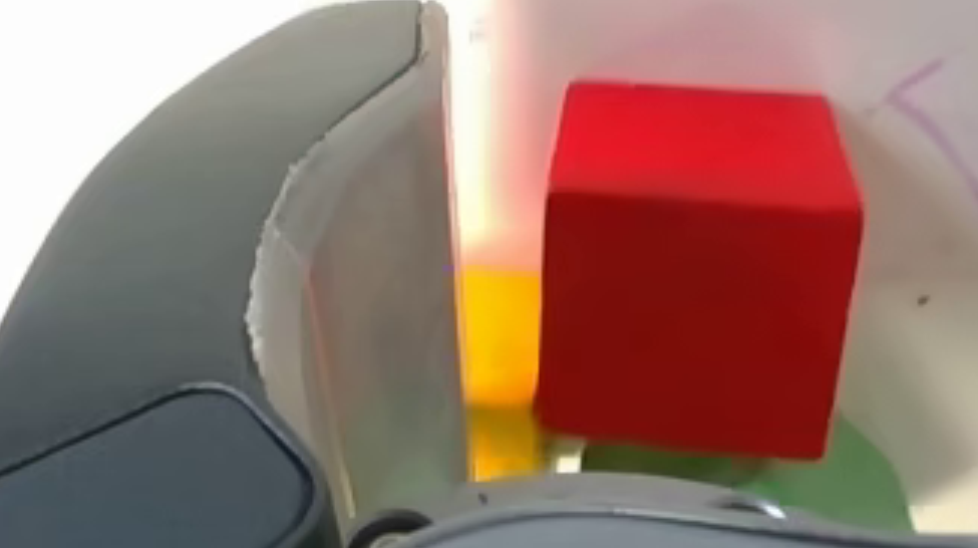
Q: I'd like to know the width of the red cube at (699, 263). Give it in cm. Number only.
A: 4.0
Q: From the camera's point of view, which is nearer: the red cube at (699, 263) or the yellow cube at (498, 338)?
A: red cube
